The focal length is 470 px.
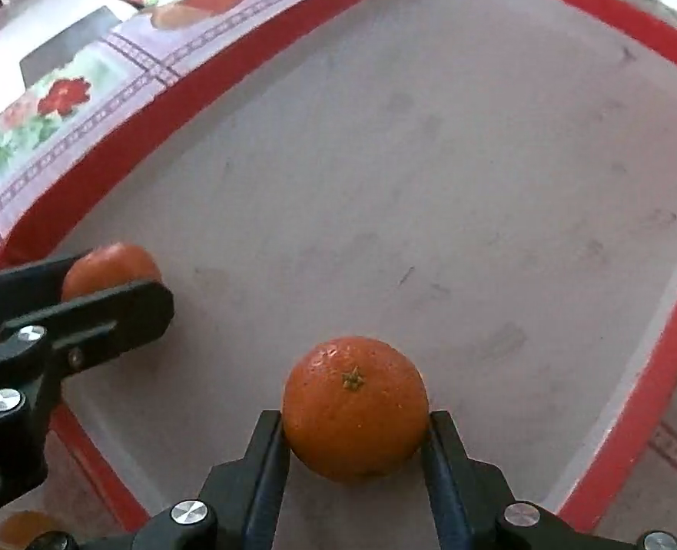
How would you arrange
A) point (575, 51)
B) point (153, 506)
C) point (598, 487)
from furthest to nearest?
point (575, 51), point (153, 506), point (598, 487)

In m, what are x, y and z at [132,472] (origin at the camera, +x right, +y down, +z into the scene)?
(-0.066, 0.061, 0.130)

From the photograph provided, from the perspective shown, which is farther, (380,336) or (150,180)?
(150,180)

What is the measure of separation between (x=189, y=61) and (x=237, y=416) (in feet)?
0.62

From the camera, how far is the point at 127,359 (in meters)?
0.15

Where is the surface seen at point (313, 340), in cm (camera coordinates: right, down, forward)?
(-0.8, 2.0, 14.5)

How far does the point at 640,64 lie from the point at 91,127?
0.944 ft

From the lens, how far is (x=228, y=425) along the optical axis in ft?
0.44

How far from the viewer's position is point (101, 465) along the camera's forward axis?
4.44 inches

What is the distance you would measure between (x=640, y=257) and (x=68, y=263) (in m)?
0.20

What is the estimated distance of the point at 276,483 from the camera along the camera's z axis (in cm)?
9.5

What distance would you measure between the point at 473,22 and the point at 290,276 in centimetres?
17.1

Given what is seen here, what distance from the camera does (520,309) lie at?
0.464 feet

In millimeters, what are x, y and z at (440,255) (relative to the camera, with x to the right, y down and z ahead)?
(34, -7, 154)

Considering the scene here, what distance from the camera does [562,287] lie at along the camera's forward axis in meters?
0.14

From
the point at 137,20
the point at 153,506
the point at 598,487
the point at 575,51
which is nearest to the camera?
the point at 598,487

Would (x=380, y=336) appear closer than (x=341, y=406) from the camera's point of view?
No

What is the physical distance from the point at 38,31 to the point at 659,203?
9.701 feet

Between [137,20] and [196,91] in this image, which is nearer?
[196,91]

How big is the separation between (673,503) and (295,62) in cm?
23.7

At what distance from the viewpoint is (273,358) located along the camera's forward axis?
0.471 ft

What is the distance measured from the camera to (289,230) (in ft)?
0.54

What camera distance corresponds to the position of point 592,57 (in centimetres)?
19.8
